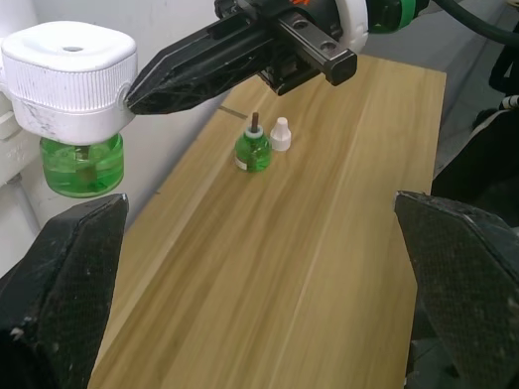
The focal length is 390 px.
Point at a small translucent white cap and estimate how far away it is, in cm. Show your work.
Location: (280, 135)
Edges: (280, 117), (280, 150)
Span in pixels = 150 − 117 = 33 px
Real span ≈ 4.0 cm
Depth = focal length × real span / span in pixels = 390 × 4.0 / 33 = 47.3 cm
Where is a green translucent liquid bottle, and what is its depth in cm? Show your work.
Location: (78, 172)
Edges: (43, 169), (123, 165)
Span in pixels = √((123 − 43)² + (169 − 165)²) = 80 px
Real span ≈ 4.2 cm
Depth = focal length × real span / span in pixels = 390 × 4.2 / 80 = 20.5 cm
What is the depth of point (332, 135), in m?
0.515
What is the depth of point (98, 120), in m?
0.183
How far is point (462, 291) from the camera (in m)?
0.075
